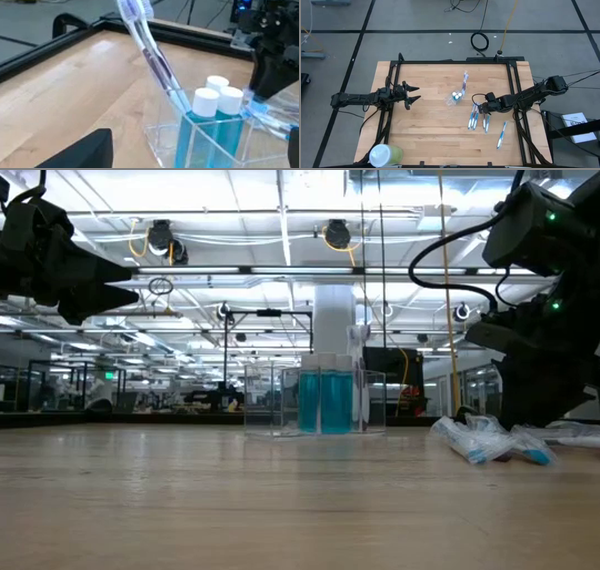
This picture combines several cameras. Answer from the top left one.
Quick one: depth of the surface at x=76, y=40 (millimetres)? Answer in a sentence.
The depth of the surface at x=76, y=40 is 675 millimetres.
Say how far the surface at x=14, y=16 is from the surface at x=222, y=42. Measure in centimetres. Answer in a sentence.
The surface at x=14, y=16 and the surface at x=222, y=42 are 278.3 centimetres apart.
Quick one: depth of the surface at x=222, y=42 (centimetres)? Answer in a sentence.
The camera is separated from the surface at x=222, y=42 by 74.5 centimetres.
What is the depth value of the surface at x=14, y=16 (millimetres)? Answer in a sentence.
The surface at x=14, y=16 lies at roughly 3144 millimetres from the camera.
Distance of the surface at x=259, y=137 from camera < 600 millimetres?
yes
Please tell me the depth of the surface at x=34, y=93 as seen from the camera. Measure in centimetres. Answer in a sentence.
From the lens, the surface at x=34, y=93 is about 47.9 centimetres away.
